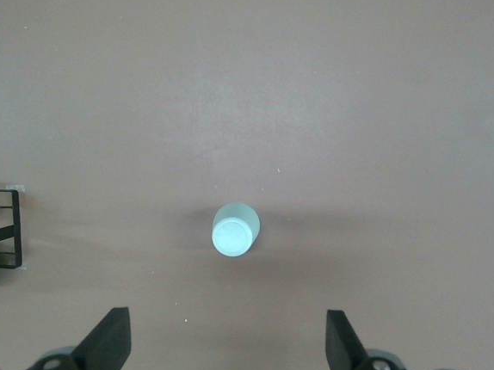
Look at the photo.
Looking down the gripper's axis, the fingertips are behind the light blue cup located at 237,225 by 30 cm.
